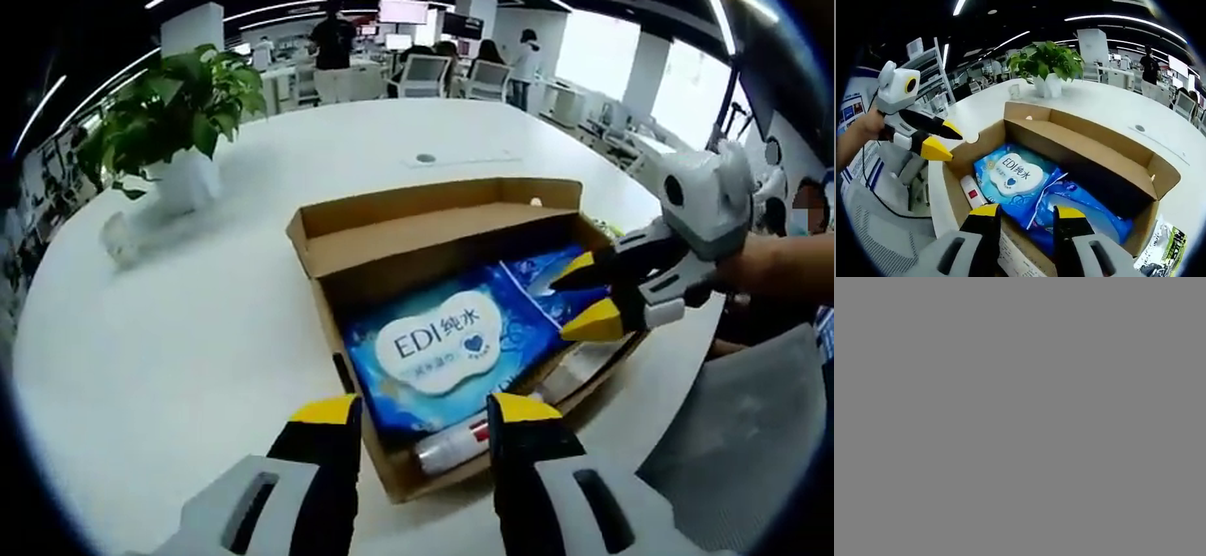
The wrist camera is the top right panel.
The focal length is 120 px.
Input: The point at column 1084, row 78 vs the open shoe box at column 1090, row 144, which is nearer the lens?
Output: the open shoe box at column 1090, row 144
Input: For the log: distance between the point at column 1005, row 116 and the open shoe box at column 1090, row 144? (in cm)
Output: 18.4 cm
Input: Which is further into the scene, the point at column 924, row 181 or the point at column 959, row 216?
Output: the point at column 924, row 181
